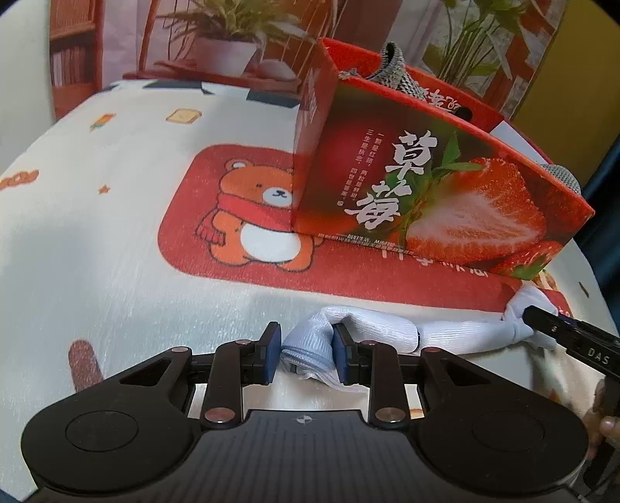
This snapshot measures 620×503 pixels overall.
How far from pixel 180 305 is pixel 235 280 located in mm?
39

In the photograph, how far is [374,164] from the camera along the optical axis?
17.3 cm

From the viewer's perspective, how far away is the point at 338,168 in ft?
0.582

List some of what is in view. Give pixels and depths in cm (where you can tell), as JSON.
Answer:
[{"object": "red strawberry box", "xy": [434, 186], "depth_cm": 18.3}, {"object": "white sock", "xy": [388, 333], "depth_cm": 15.7}, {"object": "grey knitted sock", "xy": [395, 70]}]

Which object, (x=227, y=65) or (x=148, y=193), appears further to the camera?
(x=227, y=65)

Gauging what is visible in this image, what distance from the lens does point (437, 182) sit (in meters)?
0.180

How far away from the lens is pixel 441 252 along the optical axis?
23.5 centimetres

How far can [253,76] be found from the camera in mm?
525

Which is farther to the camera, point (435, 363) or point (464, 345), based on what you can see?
point (464, 345)

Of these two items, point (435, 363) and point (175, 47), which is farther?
point (175, 47)

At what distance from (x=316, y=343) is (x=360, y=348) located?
0.031 meters

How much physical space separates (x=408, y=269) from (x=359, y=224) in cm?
6.0

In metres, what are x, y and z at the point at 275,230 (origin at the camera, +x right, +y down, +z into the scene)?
(-0.023, -0.021, 0.221)

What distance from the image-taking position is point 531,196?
0.588ft

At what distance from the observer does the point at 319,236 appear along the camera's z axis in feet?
0.740

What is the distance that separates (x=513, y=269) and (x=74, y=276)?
0.392 meters

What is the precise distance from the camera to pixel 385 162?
0.562 feet

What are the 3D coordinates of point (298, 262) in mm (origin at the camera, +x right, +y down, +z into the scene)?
(-5, 3, 207)
